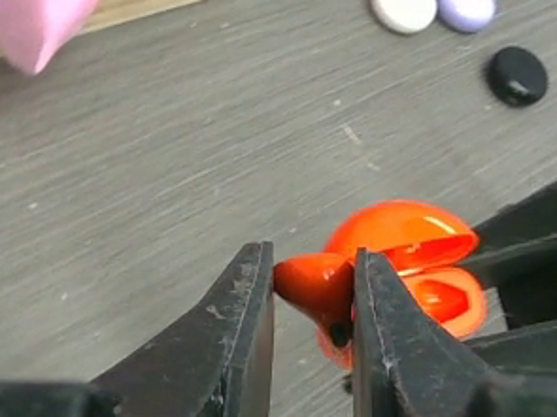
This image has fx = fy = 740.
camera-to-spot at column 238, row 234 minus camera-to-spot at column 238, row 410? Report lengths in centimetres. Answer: About 35.5 cm
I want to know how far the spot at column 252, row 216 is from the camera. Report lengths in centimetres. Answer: About 44.1 cm
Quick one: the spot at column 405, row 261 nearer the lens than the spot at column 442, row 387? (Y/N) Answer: N
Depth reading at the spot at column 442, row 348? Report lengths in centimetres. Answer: About 9.4 cm
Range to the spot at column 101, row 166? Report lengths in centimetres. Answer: About 42.2 cm
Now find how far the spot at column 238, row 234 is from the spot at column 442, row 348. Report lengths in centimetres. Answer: About 34.2 cm
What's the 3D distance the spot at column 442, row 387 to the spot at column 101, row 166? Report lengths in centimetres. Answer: About 36.4 cm
